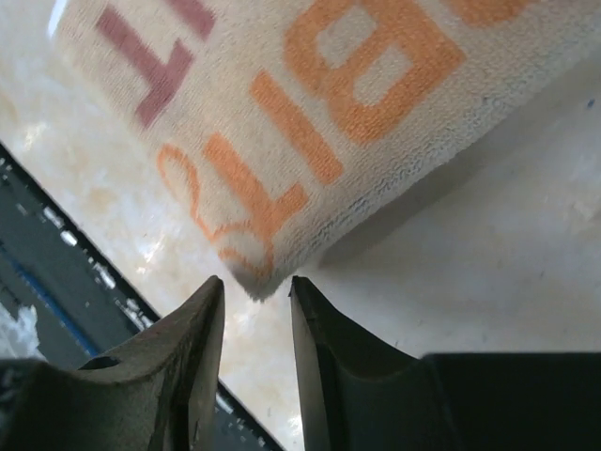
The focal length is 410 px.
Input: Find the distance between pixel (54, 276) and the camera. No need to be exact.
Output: The depth of pixel (54, 276) is 24 cm.
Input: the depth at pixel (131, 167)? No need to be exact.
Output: The estimated depth of pixel (131, 167) from the camera is 18 cm.
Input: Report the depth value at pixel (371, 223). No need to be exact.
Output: Pixel (371, 223) sits 14 cm from the camera.
